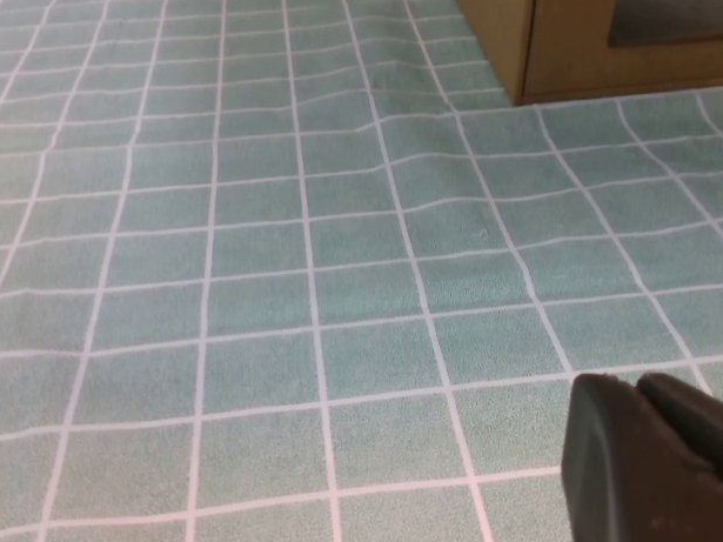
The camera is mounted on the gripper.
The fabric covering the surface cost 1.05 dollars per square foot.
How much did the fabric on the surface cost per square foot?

1.05 dollars

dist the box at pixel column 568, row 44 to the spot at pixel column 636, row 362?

20.9 cm

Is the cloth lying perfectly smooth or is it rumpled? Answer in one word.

Rumpled

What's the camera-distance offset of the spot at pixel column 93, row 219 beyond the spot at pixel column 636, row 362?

7.6 cm

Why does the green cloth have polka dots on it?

It doesn't have polka dots; it has a grid of pale lines.

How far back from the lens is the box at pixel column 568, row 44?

40.7 cm

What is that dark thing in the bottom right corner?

Probably part of the gripper

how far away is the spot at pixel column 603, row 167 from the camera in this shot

37.8 cm

